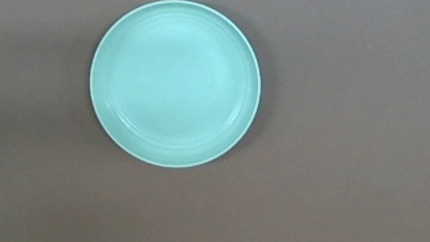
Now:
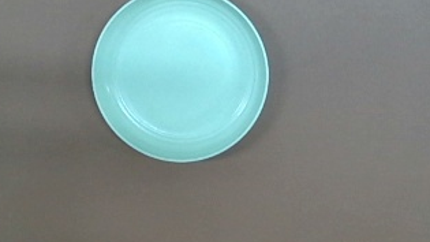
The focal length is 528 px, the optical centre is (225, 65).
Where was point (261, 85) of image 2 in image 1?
[253, 90]
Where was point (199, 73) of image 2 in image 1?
[194, 81]
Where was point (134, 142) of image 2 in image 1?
[134, 151]
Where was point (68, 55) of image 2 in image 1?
[66, 70]
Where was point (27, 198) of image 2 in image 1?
[36, 208]
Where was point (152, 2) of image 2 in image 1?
[144, 16]
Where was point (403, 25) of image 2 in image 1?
[388, 25]
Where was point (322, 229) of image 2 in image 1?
[319, 222]
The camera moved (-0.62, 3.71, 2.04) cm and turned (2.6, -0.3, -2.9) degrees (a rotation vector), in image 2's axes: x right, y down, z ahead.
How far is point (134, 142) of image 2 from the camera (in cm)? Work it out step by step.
Same point in image 1: (134, 151)
Lens distortion: small
Corrected for the turn = (134, 151) rotated by (-2.6, 0.3, 2.9) degrees = (131, 171)
Shift in y = 171 − 142 = 29 px
Pixels from centre = 171 − 65 = 106 px
Depth = (focal length × move down − pixels from centre × move ahead) / shift = (528 × 3.71 − 106 × 2.04) / 29 = (1958.88 − 216.24) / 29 = 1742.64 / 29 = 60.1 cm
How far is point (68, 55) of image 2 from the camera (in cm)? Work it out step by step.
Same point in image 1: (66, 70)
Lens distortion: small
Corrected for the turn = (66, 70) rotated by (-2.6, 0.3, 2.9) degrees = (68, 86)
Shift in y = 86 − 55 = 31 px
Pixels from centre = 86 − 65 = 21 px
Depth = (focal length × move down − pixels from centre × move ahead) / shift = (528 × 3.71 − 21 × 2.04) / 31 = (1958.88 − 42.84) / 31 = 1916.04 / 31 = 61.8 cm
